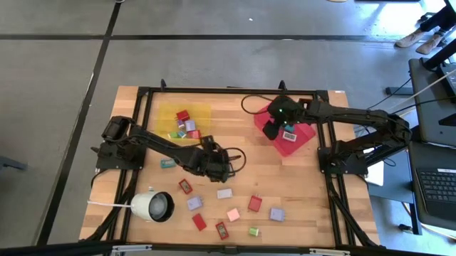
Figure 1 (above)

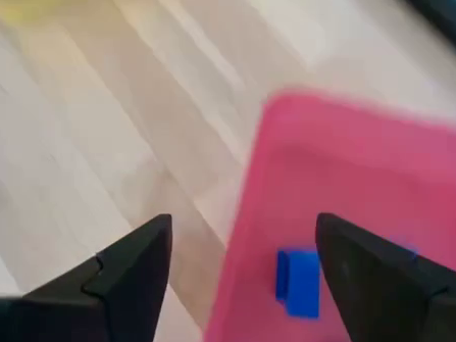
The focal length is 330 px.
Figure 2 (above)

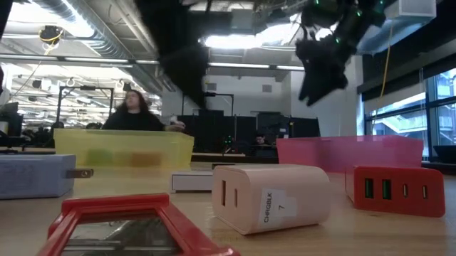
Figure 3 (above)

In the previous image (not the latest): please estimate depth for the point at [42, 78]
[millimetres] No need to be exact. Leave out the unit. 275
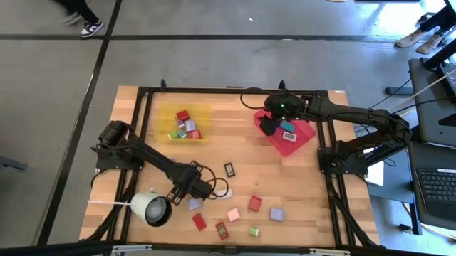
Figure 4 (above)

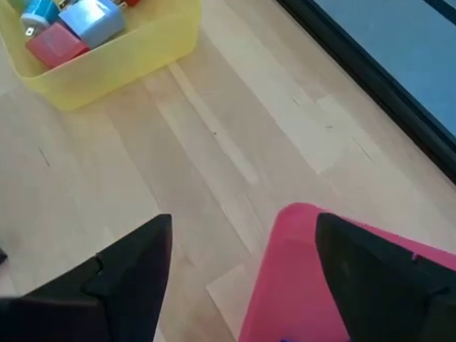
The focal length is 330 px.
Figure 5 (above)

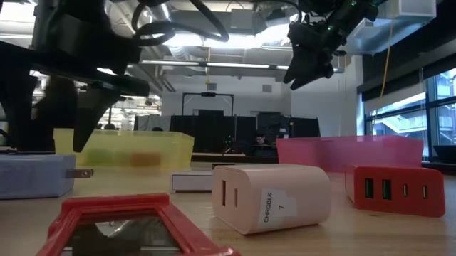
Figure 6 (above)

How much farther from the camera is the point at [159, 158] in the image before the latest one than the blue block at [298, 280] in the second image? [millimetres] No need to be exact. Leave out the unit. 144
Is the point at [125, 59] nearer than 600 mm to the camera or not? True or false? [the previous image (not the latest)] true
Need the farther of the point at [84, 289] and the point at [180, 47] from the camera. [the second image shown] point at [180, 47]
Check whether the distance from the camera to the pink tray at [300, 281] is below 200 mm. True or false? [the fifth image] false
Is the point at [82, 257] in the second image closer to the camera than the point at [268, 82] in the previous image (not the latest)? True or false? true
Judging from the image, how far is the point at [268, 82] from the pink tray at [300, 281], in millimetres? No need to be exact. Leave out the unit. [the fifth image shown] 201
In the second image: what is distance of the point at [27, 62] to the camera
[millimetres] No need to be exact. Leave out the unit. 278
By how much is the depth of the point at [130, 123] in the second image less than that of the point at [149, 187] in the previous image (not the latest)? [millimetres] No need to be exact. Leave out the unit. 45
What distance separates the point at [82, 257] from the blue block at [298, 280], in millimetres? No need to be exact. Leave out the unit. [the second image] 160
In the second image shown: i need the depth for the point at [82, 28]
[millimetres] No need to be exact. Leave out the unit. 284
